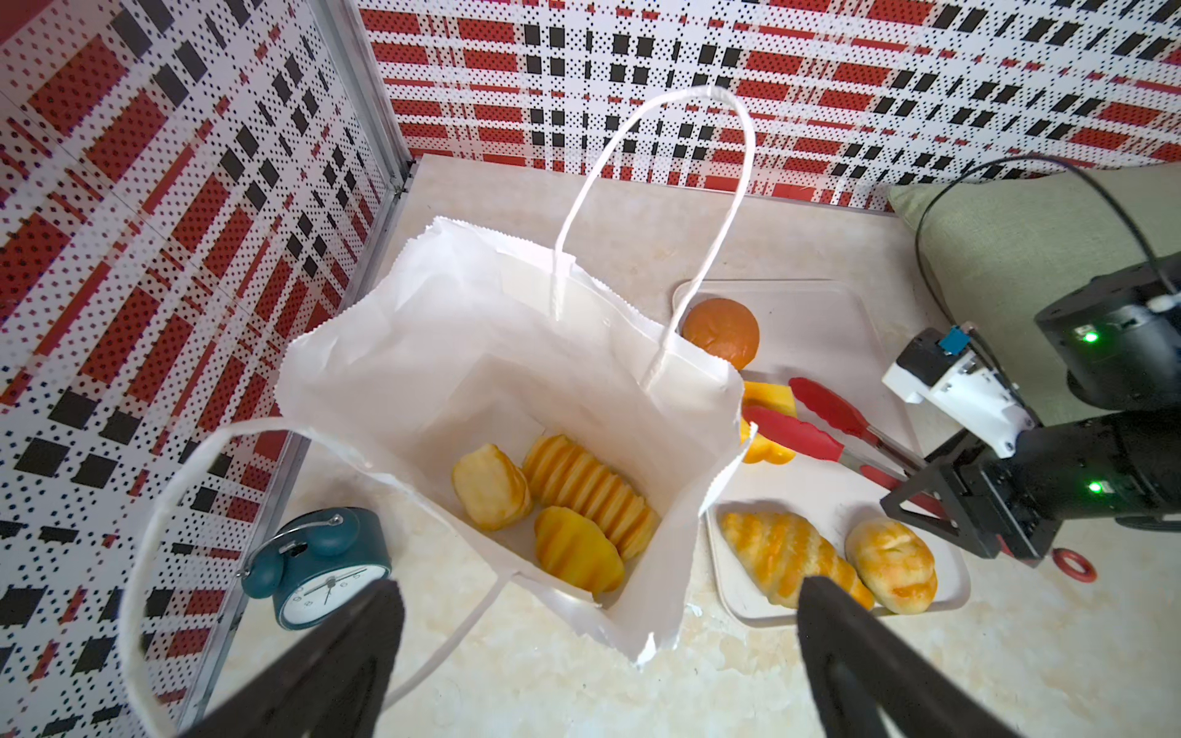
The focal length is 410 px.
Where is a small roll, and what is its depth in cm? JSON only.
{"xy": [892, 559], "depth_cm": 39.0}
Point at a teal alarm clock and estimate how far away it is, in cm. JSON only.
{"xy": [326, 555], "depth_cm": 32.5}
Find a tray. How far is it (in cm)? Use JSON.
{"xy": [818, 342], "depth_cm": 54.5}
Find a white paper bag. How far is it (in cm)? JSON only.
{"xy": [489, 347], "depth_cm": 35.3}
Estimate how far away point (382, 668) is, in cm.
8.9
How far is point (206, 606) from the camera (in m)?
0.394
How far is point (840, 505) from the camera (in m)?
0.455
